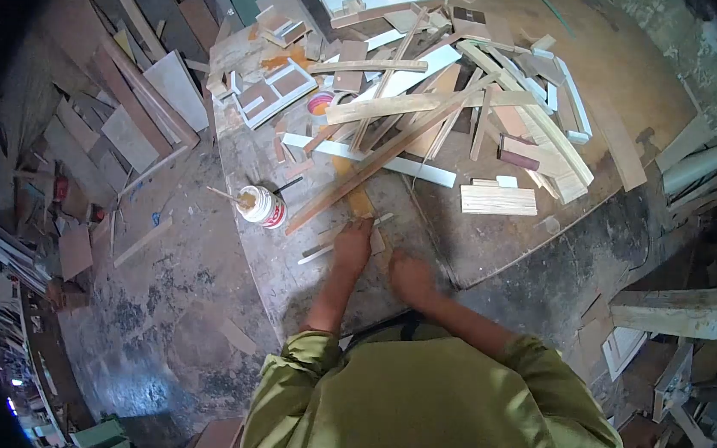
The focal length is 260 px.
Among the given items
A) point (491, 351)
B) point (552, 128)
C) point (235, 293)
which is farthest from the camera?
point (235, 293)

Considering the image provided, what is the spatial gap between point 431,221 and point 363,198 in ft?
0.574

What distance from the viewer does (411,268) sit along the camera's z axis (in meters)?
0.473

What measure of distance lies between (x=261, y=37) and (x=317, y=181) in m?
0.715

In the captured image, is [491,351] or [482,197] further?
[482,197]

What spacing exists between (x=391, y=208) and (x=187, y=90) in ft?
6.412

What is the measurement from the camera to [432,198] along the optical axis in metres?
0.548

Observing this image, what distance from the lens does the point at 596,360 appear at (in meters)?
1.118

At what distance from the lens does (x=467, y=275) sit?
0.509 m

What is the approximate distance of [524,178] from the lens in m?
0.527

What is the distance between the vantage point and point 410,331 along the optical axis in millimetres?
463

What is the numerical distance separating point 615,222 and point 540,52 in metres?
1.660

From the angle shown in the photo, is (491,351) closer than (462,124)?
Yes

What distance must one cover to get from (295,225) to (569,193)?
69.3cm

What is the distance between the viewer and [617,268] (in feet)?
4.040

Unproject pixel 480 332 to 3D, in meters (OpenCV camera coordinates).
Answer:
(0.177, 0.159, 0.334)

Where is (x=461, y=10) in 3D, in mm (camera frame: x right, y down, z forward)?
(323, -715, 605)

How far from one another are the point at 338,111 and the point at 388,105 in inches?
4.32

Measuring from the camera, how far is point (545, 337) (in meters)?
1.235

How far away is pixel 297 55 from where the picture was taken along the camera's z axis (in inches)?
29.33

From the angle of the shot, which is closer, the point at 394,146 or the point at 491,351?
the point at 491,351

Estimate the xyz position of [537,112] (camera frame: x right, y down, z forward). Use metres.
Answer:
(0.465, -0.302, 0.528)

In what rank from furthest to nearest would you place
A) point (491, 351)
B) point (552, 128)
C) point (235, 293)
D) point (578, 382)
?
1. point (235, 293)
2. point (552, 128)
3. point (491, 351)
4. point (578, 382)
